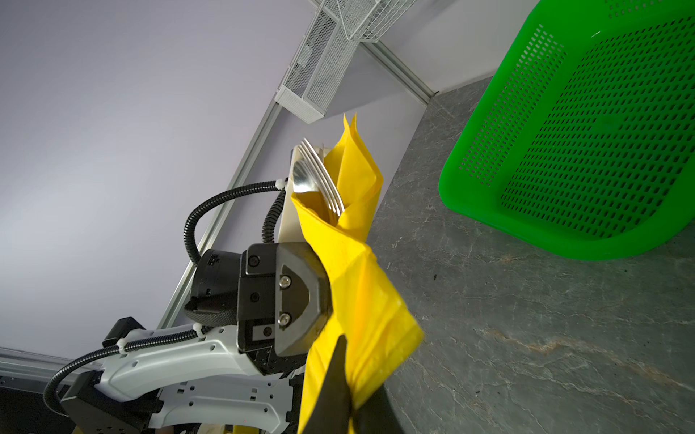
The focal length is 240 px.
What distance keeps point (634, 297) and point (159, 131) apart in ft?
2.729

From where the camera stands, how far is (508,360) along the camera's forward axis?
310 millimetres

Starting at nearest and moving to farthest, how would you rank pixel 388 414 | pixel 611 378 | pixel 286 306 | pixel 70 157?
pixel 388 414 → pixel 286 306 → pixel 611 378 → pixel 70 157

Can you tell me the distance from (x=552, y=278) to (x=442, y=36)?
0.541m

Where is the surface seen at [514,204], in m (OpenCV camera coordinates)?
(0.254, -0.007, 0.382)

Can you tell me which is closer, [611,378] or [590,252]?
[590,252]

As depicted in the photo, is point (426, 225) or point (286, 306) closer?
point (286, 306)

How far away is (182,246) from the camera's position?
1.967 ft

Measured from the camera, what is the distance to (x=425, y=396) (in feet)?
1.245

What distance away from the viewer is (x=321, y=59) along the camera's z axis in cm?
50.7

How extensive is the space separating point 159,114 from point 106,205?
22.3 centimetres

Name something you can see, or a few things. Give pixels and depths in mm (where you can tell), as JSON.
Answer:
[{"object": "fork", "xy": [325, 180]}, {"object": "spoon", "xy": [302, 180], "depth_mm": 156}]

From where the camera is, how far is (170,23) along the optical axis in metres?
0.548

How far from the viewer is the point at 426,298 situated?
45.2 cm

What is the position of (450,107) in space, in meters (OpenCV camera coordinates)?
(0.260, -0.249, 0.644)

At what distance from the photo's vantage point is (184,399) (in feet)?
1.125

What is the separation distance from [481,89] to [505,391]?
0.554 m

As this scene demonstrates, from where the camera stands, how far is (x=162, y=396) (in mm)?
335
